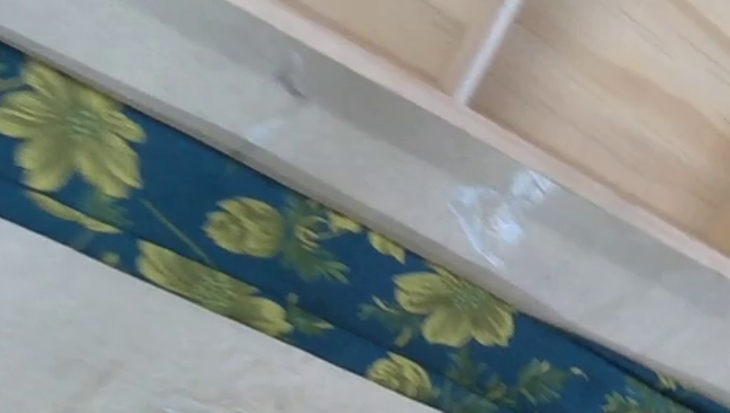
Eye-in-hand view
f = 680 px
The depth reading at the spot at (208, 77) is 22.6 cm.
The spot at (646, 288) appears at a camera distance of 23.7 cm.
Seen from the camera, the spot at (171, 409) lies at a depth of 25.5 cm.
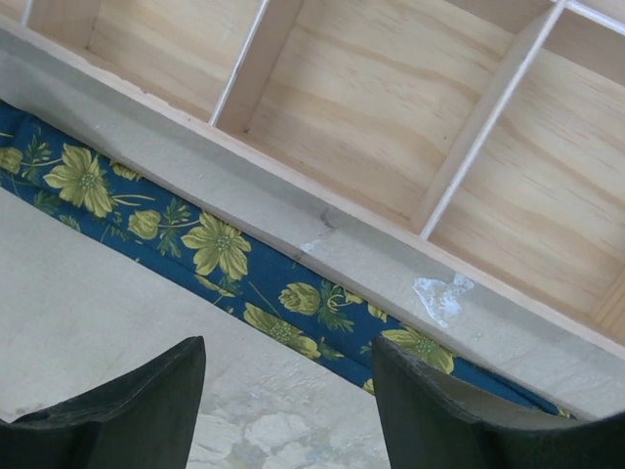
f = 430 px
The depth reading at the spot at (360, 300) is 24.3 cm.
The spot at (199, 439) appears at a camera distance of 28.8 cm.
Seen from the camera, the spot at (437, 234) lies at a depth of 23.6 cm.
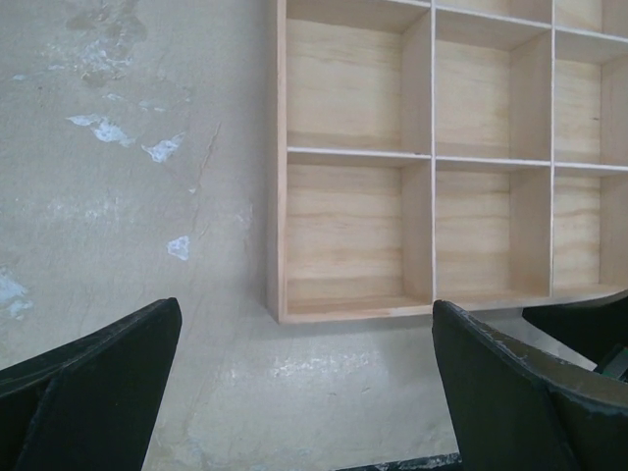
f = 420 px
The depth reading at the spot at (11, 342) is 27.9 cm.
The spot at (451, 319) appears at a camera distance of 12.4 cm.
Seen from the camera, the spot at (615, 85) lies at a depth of 38.7 cm.
